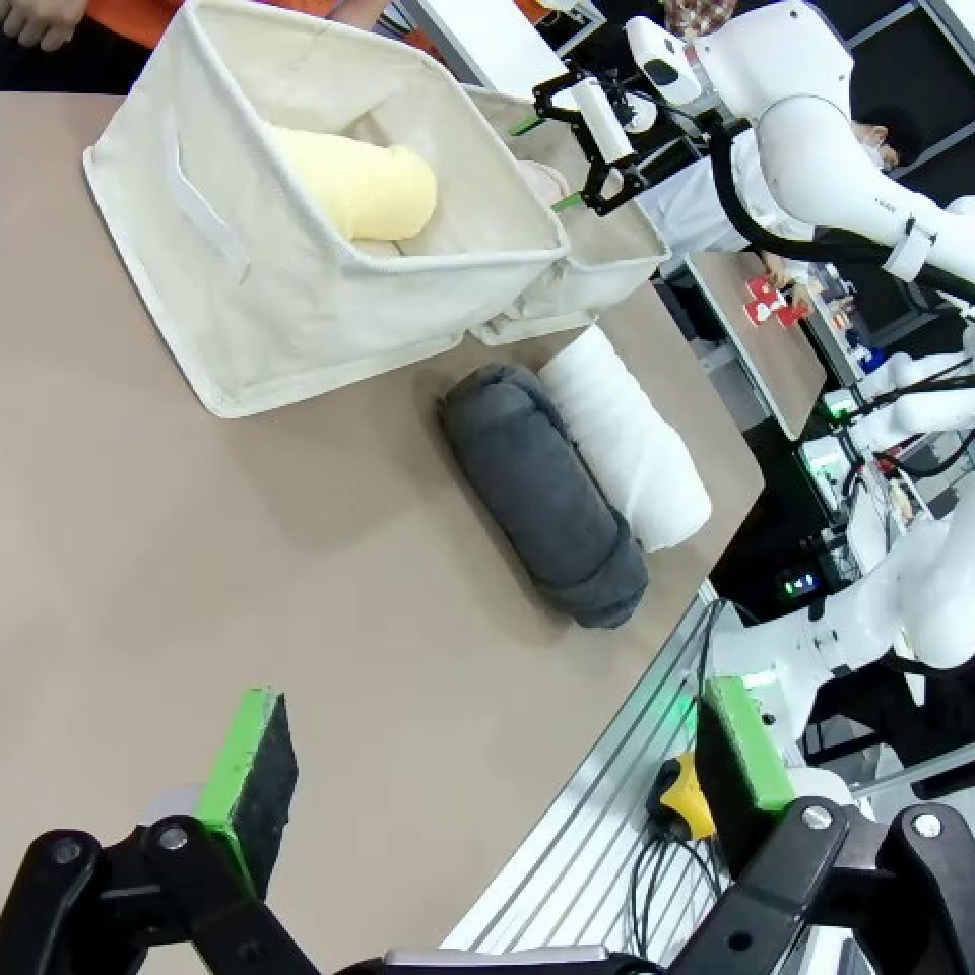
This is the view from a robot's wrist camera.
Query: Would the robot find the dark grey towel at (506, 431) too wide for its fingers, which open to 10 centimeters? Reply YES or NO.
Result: NO
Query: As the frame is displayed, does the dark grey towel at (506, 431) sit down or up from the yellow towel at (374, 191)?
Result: down
